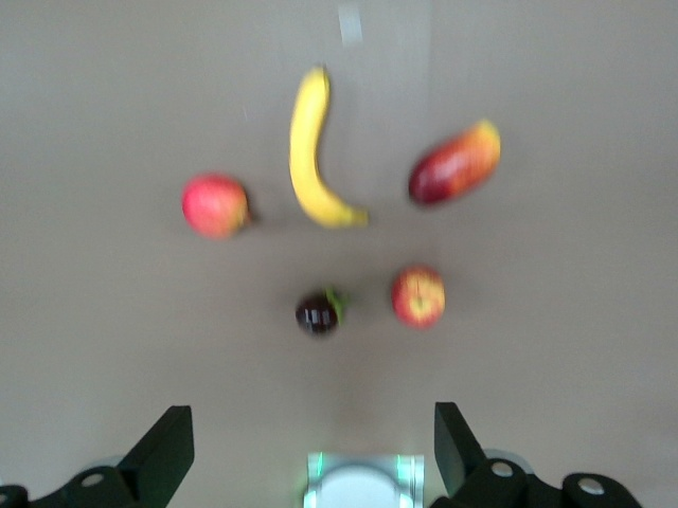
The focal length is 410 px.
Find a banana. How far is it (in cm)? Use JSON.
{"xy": [313, 159], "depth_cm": 49.8}
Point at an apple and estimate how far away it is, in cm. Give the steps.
Pixel: (418, 296)
Endpoints: (418, 266), (418, 327)
Apparent span = 327 - 266 = 61 px
Physical span: about 7.9 cm
Depth = focal length * physical span / apparent span = 410 * 7.9 / 61 = 53.1 cm
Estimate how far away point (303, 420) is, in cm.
66.3
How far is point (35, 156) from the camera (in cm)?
54.7
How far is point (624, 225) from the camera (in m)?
0.52
